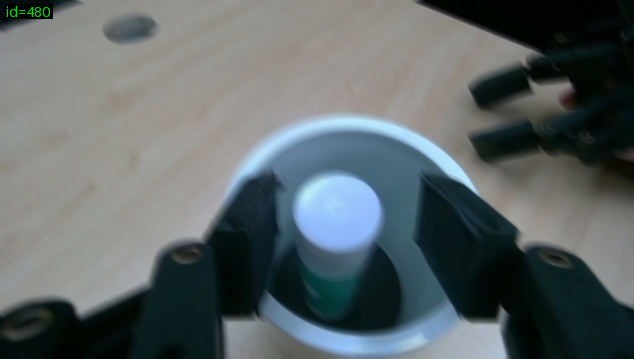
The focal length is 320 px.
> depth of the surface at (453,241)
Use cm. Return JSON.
{"value_cm": 8}
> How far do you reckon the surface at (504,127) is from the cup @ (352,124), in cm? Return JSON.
{"value_cm": 15}
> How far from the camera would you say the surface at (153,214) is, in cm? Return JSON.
{"value_cm": 21}
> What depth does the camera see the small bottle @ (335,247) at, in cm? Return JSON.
{"value_cm": 9}
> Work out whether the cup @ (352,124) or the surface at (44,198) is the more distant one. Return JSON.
{"value": "surface at (44,198)"}
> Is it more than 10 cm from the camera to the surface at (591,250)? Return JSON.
{"value": true}
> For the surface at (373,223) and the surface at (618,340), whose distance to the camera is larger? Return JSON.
{"value": "surface at (373,223)"}
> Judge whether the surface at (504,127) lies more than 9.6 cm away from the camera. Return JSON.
{"value": true}
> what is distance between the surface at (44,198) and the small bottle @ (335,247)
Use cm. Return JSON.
{"value_cm": 22}
